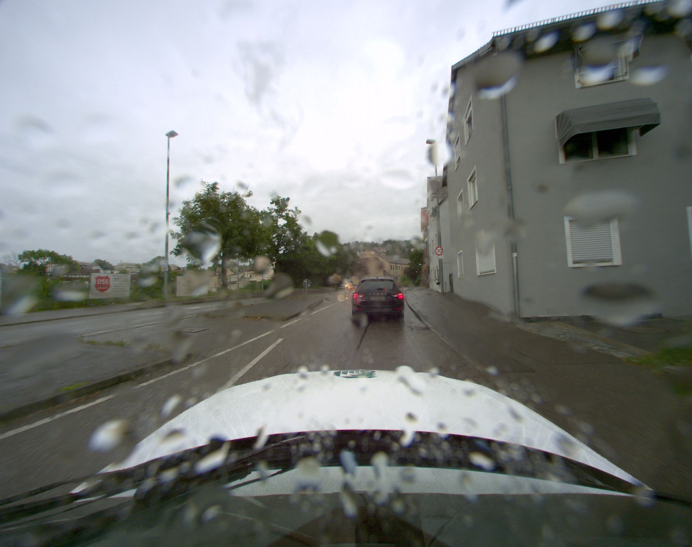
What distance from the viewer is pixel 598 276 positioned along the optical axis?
6.64 metres

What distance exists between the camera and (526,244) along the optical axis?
23.1ft

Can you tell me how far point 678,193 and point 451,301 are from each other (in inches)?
288

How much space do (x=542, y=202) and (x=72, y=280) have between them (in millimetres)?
22331

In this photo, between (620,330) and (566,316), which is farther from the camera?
(566,316)

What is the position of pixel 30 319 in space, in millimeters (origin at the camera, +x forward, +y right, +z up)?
(9003, -11143, -1622)

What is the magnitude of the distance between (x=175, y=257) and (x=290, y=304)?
8.13 meters

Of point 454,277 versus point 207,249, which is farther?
point 207,249

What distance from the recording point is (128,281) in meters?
17.4

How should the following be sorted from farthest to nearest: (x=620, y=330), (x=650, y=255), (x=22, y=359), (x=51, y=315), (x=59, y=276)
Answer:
(x=59, y=276), (x=51, y=315), (x=650, y=255), (x=620, y=330), (x=22, y=359)

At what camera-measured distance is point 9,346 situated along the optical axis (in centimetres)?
506

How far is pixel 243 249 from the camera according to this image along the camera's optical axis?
18.9 m

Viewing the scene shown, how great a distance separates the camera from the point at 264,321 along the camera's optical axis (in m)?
8.32

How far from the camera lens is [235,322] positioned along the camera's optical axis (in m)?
8.22

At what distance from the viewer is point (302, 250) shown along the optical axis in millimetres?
28995

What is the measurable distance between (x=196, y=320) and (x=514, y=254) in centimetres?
1003

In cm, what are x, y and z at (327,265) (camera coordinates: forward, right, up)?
(3432, -314, 85)

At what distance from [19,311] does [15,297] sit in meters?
2.04

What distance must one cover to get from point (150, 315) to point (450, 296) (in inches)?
553

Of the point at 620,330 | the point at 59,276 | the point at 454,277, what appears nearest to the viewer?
the point at 620,330

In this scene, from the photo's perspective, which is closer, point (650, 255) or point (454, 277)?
point (650, 255)

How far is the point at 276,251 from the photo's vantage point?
94.4 feet

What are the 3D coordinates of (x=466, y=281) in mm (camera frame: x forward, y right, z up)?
(12236, 5458, -466)
